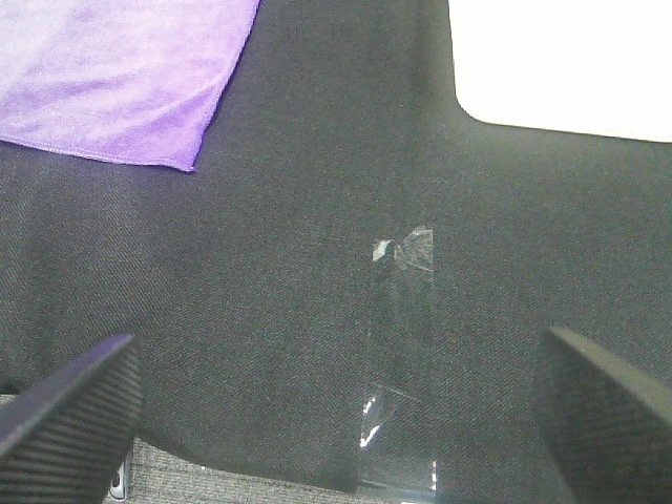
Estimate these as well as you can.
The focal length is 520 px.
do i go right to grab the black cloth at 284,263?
No.
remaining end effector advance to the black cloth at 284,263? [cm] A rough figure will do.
24
